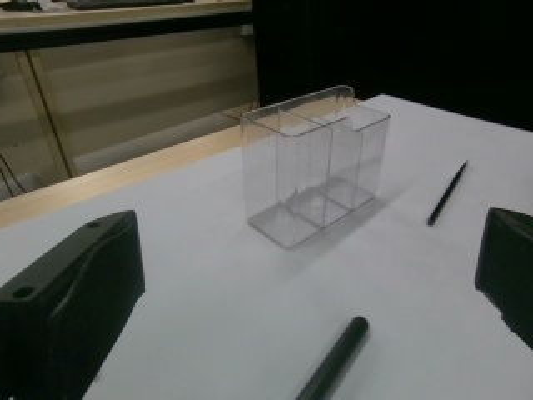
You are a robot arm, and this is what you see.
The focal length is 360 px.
The true width of the organizer at (313, 137) is 13.0 cm.
The camera sees the thin dark stick at (458, 175) at a depth of 39.5 cm.
Between the organizer at (313, 137) and the thin dark stick at (458, 175), the distance is 22.4 cm.
